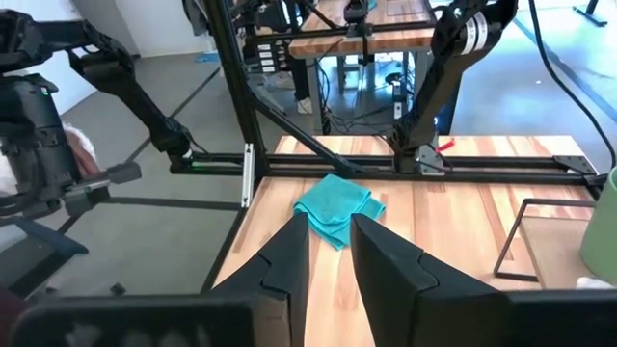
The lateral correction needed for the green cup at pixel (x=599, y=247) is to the right.
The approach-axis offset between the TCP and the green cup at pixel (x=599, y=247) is 20.4 centimetres.
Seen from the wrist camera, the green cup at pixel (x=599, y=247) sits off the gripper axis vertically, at 14.7 centimetres down.
